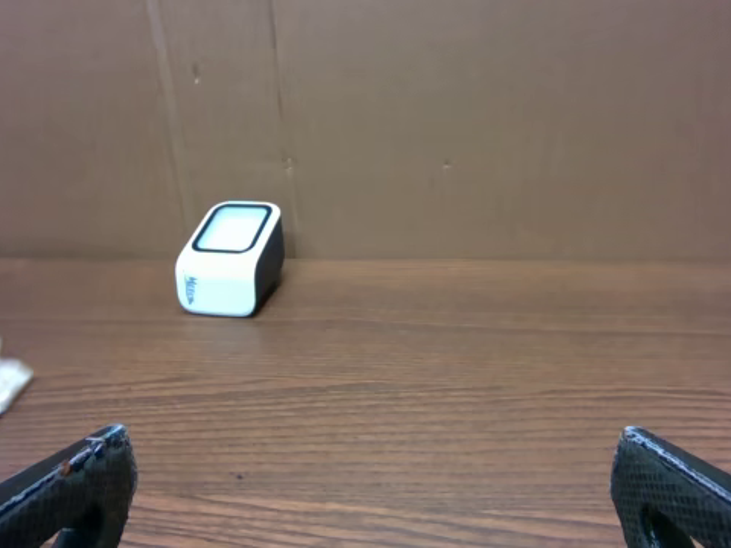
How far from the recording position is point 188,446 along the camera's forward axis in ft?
1.147

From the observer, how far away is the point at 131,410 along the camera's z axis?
1.276 feet

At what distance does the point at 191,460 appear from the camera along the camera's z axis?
1.107ft

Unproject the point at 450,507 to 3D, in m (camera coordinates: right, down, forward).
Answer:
(0.051, 0.140, 0.294)

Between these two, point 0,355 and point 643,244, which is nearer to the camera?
point 0,355

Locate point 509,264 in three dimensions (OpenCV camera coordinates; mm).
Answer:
(177, -12, 606)

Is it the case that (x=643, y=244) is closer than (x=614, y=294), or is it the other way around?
(x=614, y=294)

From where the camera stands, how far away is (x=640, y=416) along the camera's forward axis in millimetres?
356

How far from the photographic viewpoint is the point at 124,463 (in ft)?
0.303

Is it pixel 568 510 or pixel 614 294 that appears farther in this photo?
pixel 614 294

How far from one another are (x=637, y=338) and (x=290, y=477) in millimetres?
332

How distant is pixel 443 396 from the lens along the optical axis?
0.386 meters

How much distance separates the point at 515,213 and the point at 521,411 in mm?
298

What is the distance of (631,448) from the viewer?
3.47 inches

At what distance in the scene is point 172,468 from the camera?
333 mm

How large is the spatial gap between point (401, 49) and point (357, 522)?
463 millimetres

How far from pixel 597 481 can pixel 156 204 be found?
23.00 inches
